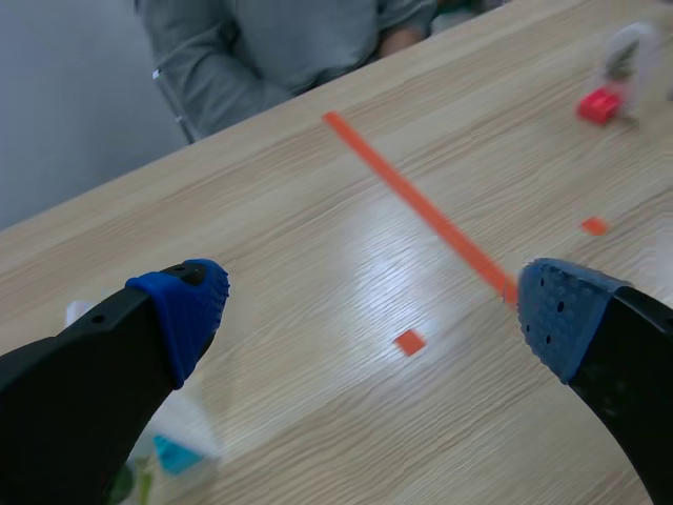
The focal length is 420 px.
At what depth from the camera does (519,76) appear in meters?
0.54

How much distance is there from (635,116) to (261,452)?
0.53 meters

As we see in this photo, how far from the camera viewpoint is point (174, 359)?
9.6cm

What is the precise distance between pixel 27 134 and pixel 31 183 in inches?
4.40

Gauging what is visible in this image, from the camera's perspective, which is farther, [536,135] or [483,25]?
[483,25]

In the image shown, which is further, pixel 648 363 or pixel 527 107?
pixel 527 107

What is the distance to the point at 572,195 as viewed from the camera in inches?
16.57

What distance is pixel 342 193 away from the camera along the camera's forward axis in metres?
0.47

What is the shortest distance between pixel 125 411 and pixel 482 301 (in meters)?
0.33

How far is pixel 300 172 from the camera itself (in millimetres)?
498

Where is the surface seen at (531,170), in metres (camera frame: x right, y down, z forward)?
(0.208, -0.098, 0.447)

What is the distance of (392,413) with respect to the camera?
1.073 feet

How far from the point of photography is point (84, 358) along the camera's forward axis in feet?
0.23

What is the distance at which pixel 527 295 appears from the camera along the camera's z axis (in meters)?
0.11

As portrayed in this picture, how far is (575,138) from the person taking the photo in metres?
0.47

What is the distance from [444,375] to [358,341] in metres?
0.08

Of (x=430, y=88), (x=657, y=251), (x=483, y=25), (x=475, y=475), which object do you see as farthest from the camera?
(x=483, y=25)

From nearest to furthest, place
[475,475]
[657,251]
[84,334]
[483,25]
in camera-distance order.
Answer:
[84,334] → [475,475] → [657,251] → [483,25]

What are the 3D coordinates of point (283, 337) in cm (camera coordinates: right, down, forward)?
(-5.2, 7.0, 37.8)

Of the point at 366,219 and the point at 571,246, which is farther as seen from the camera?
the point at 366,219

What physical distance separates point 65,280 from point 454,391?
0.42 metres

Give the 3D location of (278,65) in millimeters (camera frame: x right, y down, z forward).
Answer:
(-100, -314, 660)

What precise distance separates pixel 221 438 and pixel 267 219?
0.754 feet
